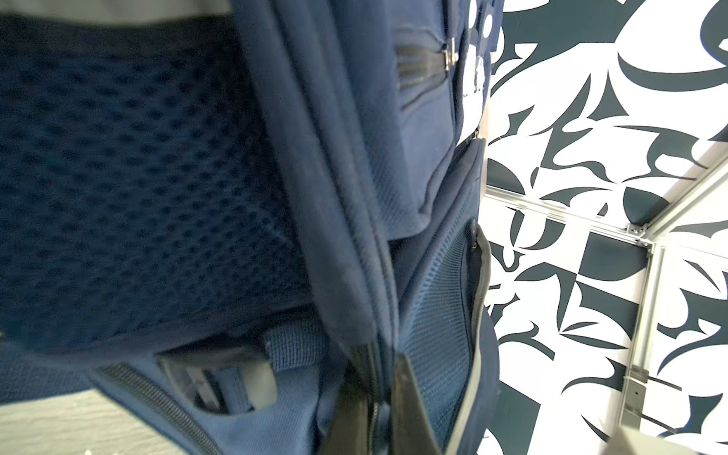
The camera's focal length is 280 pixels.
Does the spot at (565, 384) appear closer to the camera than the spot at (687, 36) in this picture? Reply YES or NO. NO
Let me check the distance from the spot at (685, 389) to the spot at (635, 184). 16.7 in
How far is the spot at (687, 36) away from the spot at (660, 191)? 13.9 in
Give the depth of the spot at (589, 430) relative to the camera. 24.6 in
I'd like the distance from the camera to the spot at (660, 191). 23.4 in
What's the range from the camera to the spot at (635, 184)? 24.0 in
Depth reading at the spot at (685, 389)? 23.0 in
